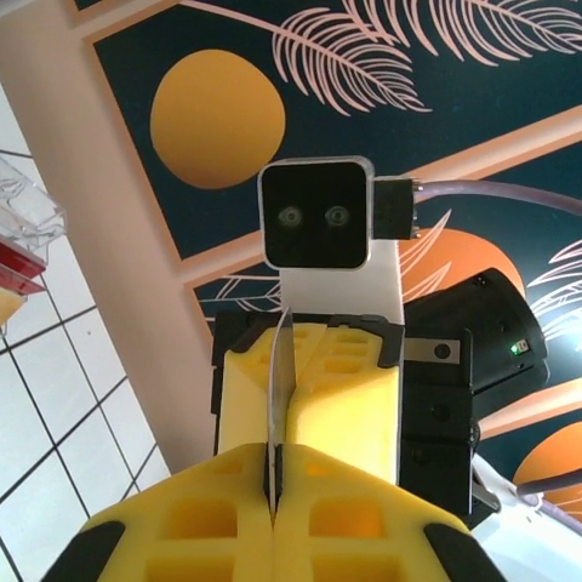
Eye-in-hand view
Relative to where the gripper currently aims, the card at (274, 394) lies 0.0 cm right and 0.9 cm up.
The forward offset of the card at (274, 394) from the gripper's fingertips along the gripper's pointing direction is 1.1 cm.
